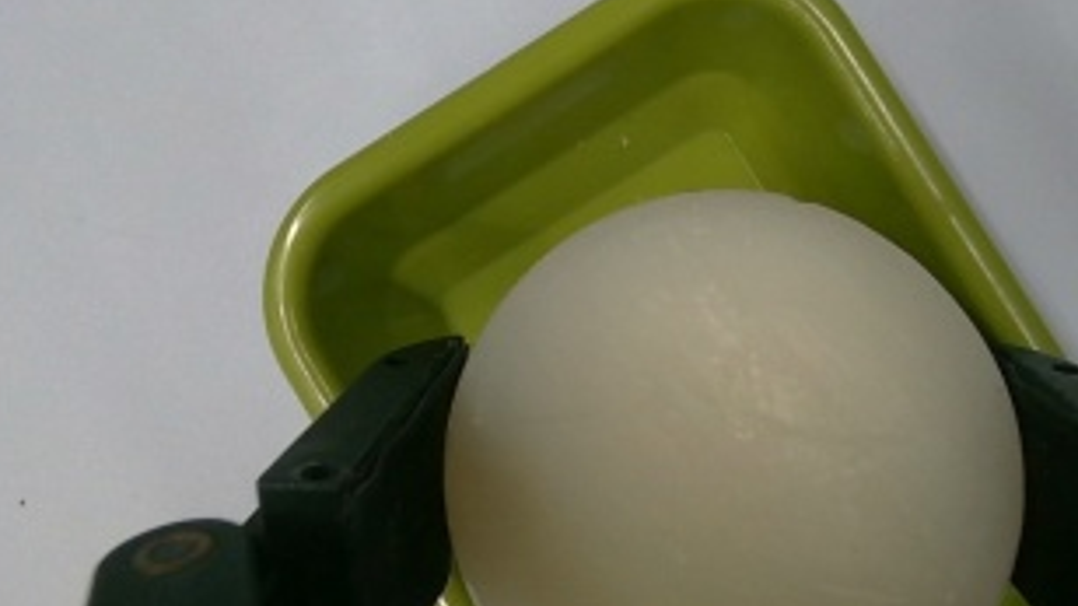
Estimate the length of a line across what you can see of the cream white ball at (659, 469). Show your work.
Actual size ≈ 5.8 cm
Edge pixels: (449, 469), (1020, 469)
Apparent size = 1020 - 449 = 571 px
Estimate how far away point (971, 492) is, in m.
0.072
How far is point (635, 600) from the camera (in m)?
0.069
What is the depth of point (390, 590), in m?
0.069
